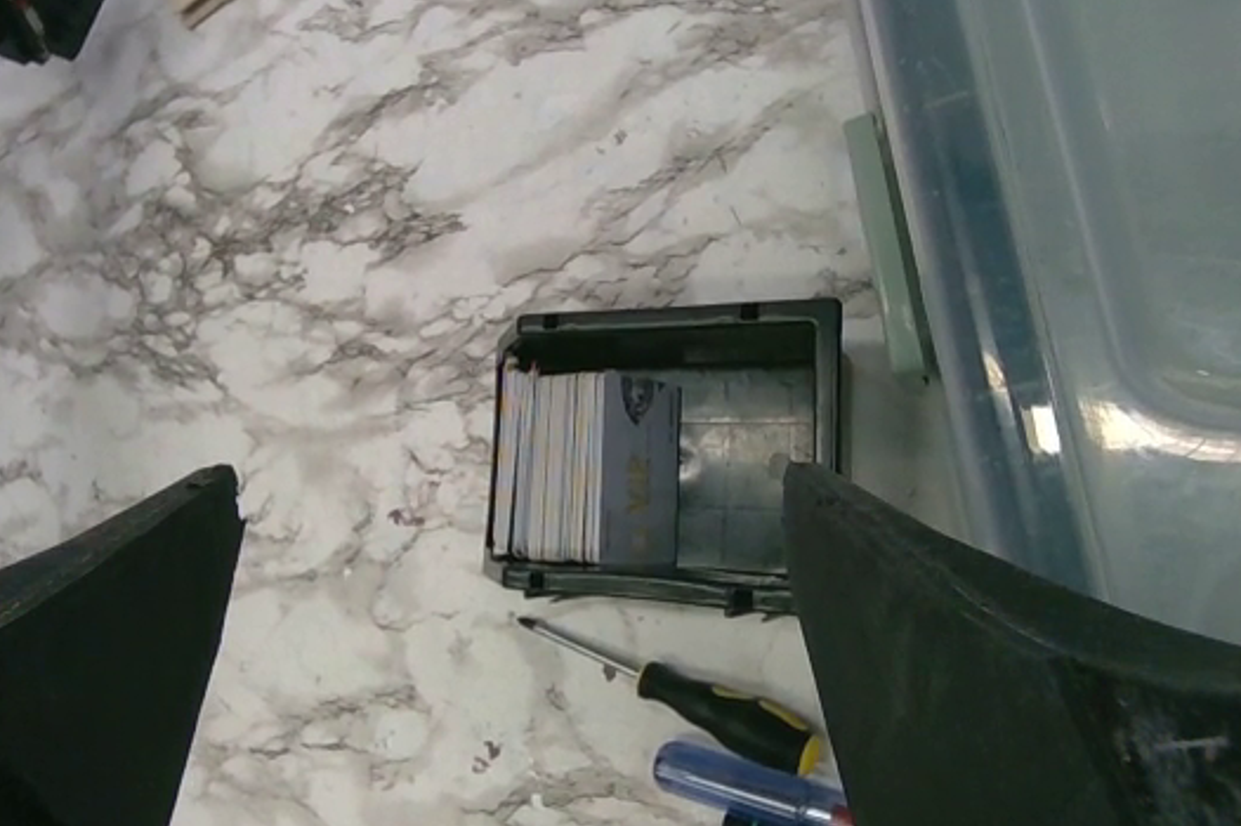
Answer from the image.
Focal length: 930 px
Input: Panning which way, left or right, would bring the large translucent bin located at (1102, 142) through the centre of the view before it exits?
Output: right
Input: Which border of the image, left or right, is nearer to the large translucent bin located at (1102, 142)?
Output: right
